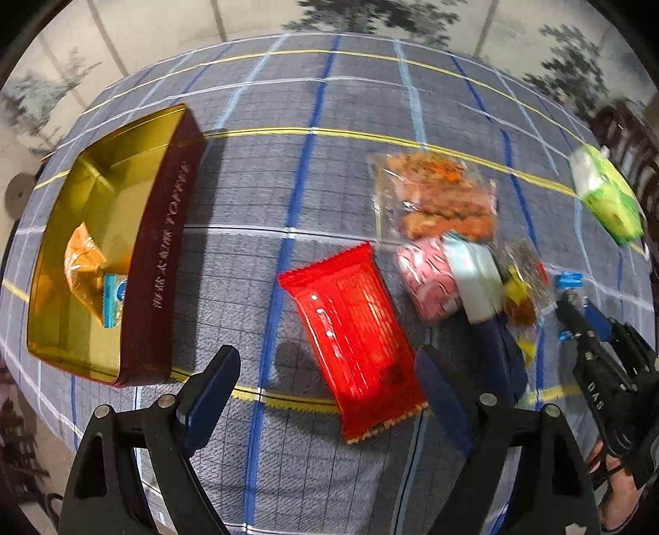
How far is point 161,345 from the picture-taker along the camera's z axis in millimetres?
140

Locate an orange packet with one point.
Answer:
[87,264]

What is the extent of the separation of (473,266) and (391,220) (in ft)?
0.209

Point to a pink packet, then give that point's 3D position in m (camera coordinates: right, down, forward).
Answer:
(428, 280), at (0.059, 0.001, 0.141)

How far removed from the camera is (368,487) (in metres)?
0.124

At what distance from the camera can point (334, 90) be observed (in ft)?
0.755

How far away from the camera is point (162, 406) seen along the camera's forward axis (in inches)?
2.50

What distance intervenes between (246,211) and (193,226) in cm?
4.7

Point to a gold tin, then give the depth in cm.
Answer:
(153, 255), 13.7 cm

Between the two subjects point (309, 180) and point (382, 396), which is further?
point (309, 180)

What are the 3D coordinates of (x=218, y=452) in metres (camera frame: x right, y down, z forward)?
(-0.074, 0.116, 0.129)

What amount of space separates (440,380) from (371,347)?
0.196ft

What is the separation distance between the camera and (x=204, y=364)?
0.488 ft

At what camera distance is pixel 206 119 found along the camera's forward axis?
22.1cm

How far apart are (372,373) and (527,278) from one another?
125mm

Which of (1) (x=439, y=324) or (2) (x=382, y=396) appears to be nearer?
(2) (x=382, y=396)

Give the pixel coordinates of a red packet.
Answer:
(354, 342)

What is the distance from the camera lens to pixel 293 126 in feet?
0.687

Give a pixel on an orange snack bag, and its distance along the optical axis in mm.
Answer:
[437,198], 153 mm

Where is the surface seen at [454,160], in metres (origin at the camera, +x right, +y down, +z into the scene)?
(0.105, -0.100, 0.176)

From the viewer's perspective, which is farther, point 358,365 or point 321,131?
point 321,131

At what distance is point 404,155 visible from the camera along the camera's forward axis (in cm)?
17.7
